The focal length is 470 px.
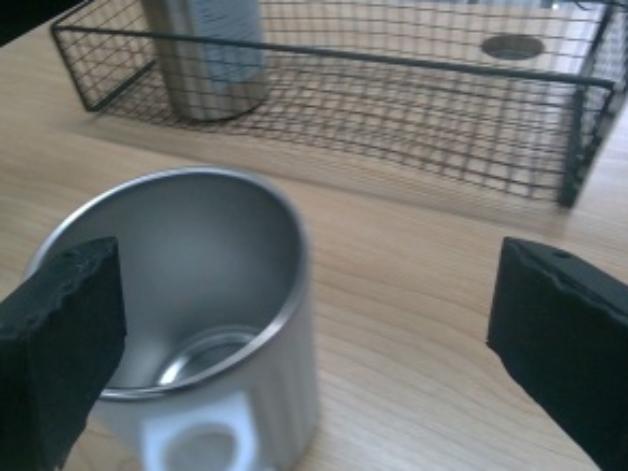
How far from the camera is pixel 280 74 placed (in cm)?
41.7

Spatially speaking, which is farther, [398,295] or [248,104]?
[248,104]

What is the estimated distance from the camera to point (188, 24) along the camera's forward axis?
1.017 feet

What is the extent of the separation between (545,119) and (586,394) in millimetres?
305

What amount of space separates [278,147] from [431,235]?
0.131m

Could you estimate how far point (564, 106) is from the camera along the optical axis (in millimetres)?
345

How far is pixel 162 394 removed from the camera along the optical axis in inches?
4.20

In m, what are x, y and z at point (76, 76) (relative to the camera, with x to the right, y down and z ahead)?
(-0.195, -0.131, 0.363)

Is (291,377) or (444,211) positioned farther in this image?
(444,211)

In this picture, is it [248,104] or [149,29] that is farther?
[248,104]

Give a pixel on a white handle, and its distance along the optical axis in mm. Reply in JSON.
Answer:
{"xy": [203, 450], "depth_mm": 121}

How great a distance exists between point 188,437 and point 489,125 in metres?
0.298

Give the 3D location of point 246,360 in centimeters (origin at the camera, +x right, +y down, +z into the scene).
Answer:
(-1.7, 3.0, 11.2)

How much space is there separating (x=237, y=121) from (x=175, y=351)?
0.211 metres

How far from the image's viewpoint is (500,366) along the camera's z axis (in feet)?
0.707

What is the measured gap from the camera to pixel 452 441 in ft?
0.637

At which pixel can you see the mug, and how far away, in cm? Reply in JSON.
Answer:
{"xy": [209, 244], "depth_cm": 18.9}

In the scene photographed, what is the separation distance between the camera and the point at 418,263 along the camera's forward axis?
25.8 centimetres

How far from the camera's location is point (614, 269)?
248 mm
